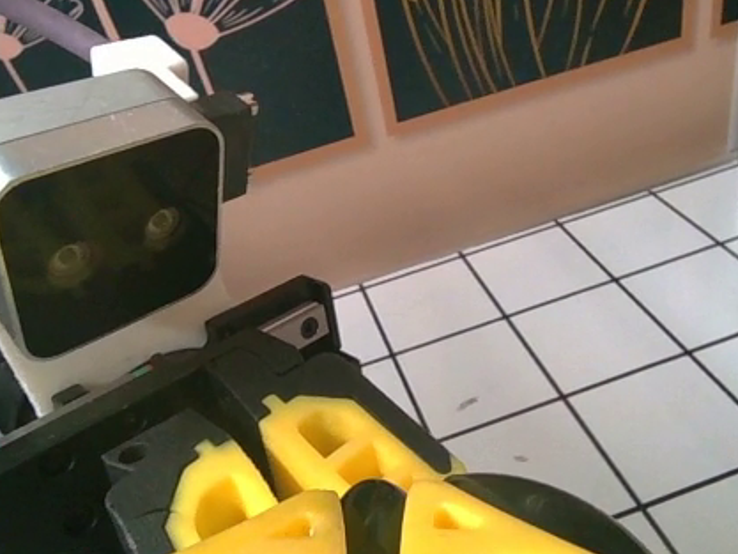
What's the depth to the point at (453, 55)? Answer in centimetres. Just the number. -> 65.2
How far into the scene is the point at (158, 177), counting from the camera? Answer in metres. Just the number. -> 0.118
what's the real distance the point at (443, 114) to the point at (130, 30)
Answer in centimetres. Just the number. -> 29.5
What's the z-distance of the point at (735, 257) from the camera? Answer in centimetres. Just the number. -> 58.8
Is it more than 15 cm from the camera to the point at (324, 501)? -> No.
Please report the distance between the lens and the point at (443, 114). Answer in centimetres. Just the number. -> 68.0
